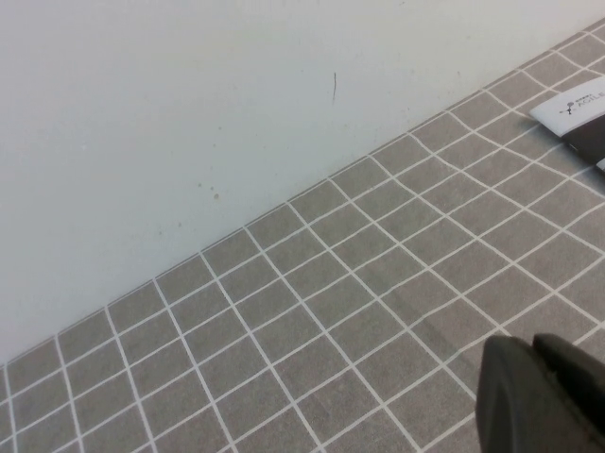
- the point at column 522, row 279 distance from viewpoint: 0.431 meters.
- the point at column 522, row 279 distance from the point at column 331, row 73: 0.254 meters.
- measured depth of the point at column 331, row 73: 0.537 meters.
